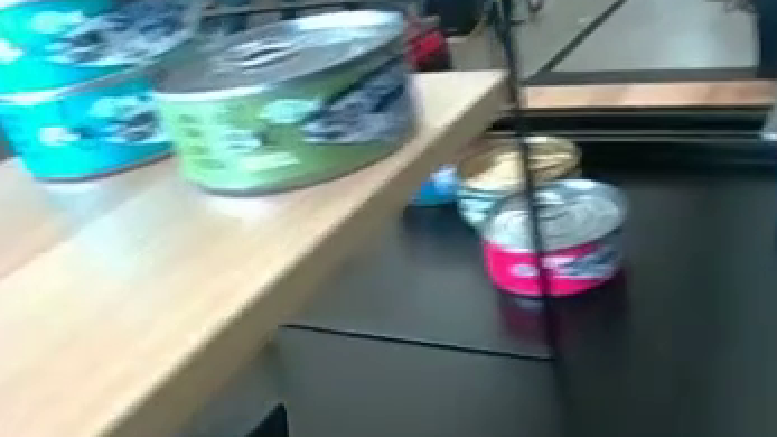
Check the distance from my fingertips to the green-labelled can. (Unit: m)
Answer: 0.149 m
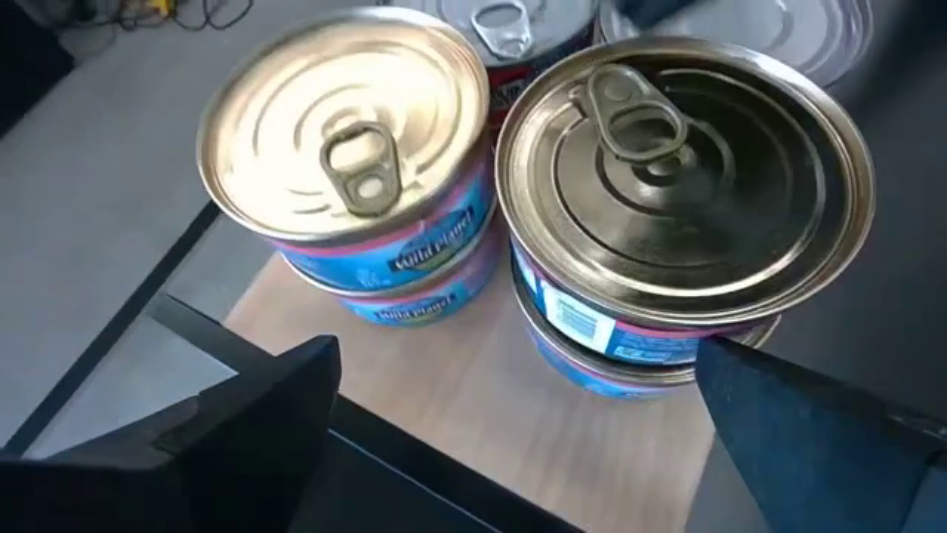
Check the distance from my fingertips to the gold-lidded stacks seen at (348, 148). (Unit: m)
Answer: 0.075 m
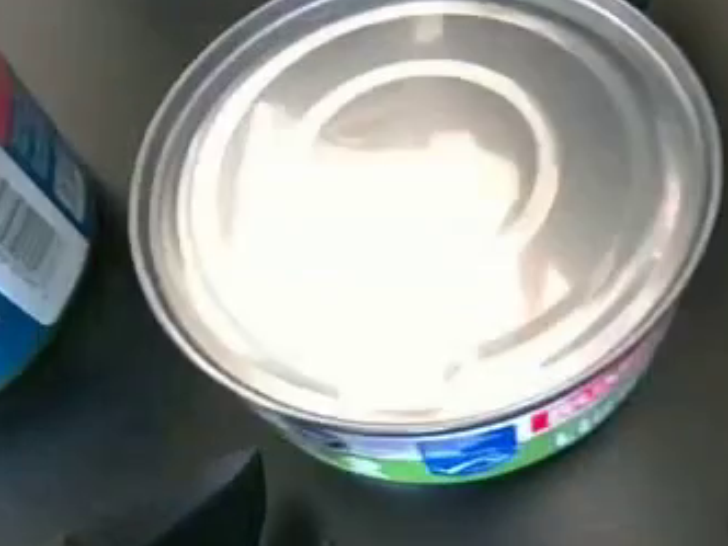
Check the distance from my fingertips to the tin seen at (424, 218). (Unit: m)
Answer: 0.043 m
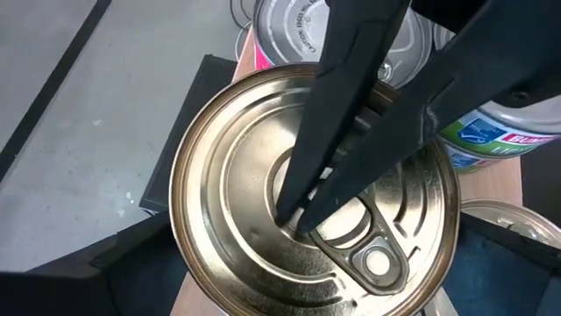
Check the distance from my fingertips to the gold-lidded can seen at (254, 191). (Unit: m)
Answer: 0.032 m
